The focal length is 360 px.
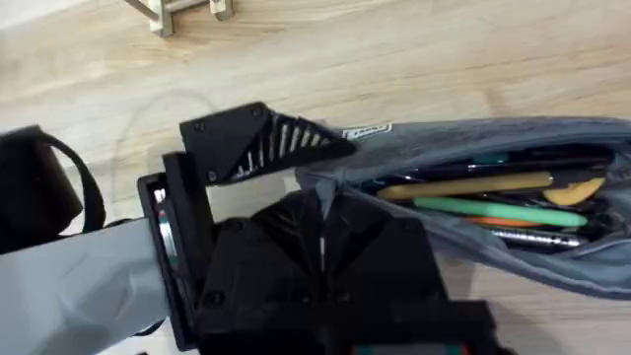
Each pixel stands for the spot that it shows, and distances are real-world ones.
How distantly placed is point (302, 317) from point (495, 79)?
263mm

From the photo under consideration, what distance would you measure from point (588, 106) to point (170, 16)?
38.4 centimetres

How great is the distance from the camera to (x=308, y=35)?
33.3 cm

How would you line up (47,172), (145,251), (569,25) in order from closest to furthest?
1. (47,172)
2. (145,251)
3. (569,25)

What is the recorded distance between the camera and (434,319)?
0.323ft

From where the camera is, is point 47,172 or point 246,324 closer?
point 246,324

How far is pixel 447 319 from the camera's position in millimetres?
98

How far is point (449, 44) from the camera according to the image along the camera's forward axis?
29.9cm

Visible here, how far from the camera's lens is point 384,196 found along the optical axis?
0.842 feet

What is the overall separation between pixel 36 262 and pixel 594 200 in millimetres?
320

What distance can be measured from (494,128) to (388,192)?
0.262 ft

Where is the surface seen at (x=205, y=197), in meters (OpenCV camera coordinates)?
(-0.069, 0.015, 0.218)

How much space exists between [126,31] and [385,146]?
325mm

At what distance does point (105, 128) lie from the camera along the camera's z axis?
0.387 meters

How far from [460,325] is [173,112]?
1.125 feet

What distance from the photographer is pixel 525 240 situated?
0.246 metres

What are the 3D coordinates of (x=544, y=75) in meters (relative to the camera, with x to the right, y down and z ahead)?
(0.174, -0.075, 0.278)

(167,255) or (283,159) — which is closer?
(167,255)

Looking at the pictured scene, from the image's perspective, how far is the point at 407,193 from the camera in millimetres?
255

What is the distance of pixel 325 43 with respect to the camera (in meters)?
0.328

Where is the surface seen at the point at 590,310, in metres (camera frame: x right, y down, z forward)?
(0.195, 0.099, 0.260)

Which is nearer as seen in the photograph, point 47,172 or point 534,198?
point 47,172

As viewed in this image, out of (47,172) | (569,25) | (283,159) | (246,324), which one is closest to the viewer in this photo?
(246,324)
